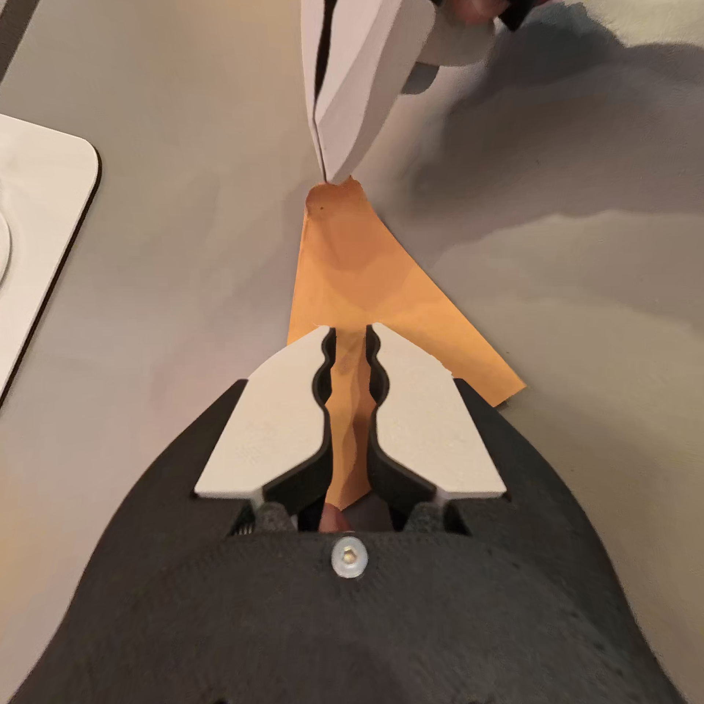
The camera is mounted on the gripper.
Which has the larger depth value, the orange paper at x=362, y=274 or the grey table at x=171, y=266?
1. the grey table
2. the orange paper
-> 1
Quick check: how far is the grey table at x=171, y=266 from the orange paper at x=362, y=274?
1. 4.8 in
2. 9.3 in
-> 1
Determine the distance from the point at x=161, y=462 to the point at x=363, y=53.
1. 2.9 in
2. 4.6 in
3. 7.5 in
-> 2
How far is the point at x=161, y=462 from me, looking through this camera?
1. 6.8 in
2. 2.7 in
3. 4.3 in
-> 2
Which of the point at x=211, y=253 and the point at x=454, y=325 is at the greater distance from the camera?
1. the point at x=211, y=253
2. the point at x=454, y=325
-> 1
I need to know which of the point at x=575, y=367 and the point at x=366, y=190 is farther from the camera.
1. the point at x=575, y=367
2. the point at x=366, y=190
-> 2
